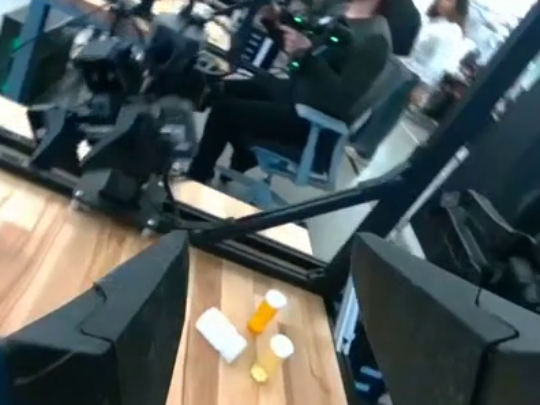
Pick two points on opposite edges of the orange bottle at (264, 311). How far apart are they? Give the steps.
Real size ≈ 6.6 cm
Endpoints: (249, 330), (280, 293)
Size in pixels = √((280 − 249)² + (330 − 293)²) = 48 px
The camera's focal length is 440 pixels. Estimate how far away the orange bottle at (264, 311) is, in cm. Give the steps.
Depth = focal length × real size ÷ size in pixels = 440 × 6.6 ÷ 48 = 60.5 cm
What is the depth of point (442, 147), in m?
0.59
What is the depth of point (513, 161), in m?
2.66
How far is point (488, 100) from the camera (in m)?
0.55
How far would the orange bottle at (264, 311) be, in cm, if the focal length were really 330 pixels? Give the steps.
Depth = focal length × real size ÷ size in pixels = 330 × 6.6 ÷ 48 = 45.4 cm
